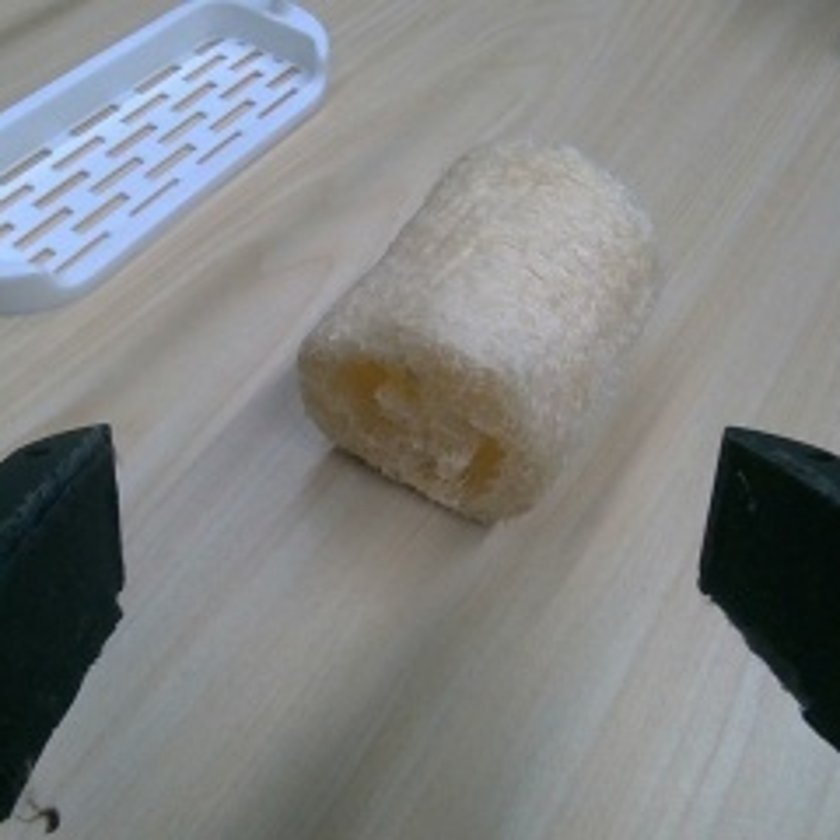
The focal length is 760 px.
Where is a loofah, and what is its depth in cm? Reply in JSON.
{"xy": [488, 334], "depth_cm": 14.5}
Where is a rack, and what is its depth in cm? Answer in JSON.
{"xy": [113, 148], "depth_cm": 26.0}
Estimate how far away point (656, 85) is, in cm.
29.6
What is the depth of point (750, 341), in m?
0.23
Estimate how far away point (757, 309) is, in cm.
23.3
